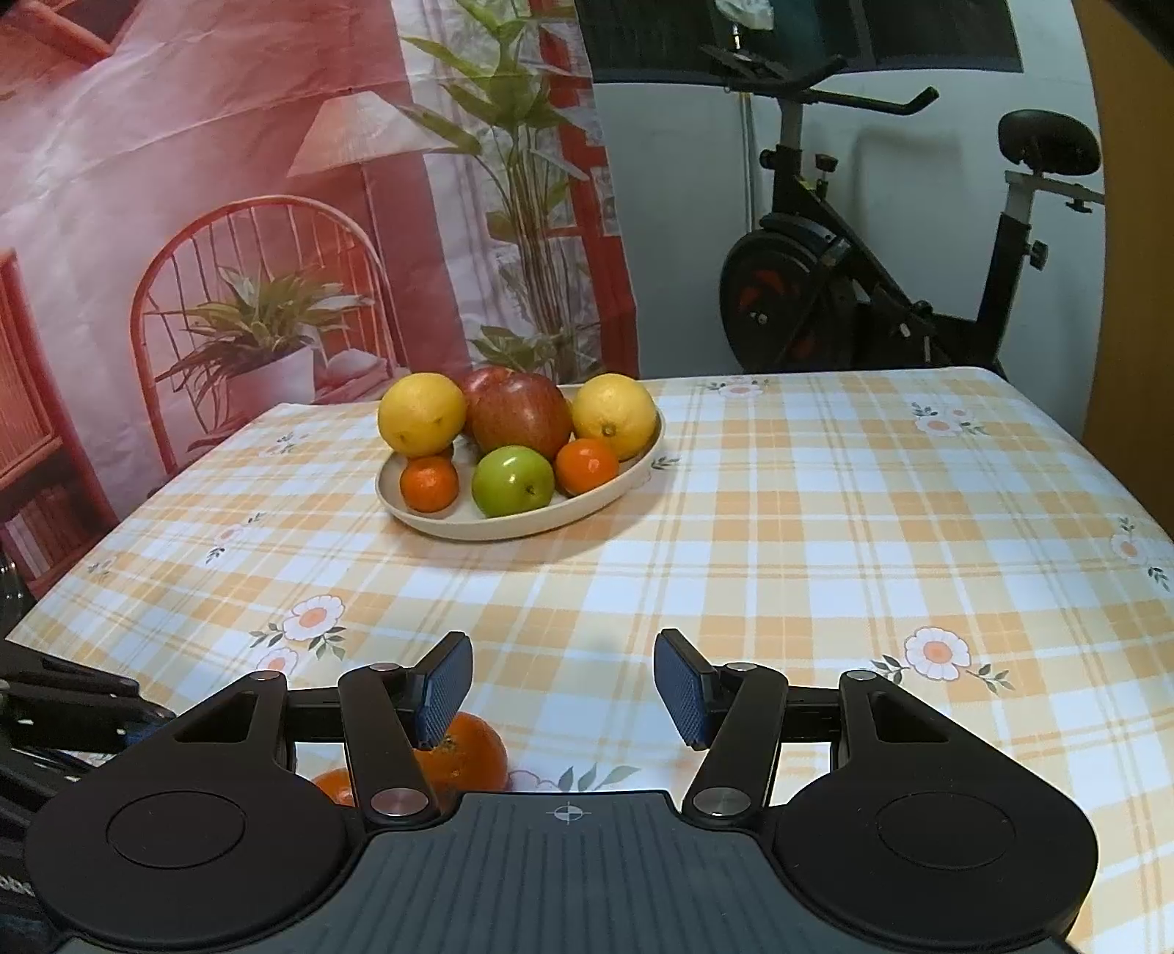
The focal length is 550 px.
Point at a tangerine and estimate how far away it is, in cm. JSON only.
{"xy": [430, 485], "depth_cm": 34.0}
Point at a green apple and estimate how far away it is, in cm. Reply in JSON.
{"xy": [511, 478], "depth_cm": 29.6}
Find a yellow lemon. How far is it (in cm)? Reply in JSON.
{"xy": [422, 409], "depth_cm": 33.3}
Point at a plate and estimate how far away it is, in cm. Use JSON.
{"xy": [483, 528], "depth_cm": 29.2}
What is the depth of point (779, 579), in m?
0.244
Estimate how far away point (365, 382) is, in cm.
82.5
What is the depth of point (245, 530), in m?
0.396
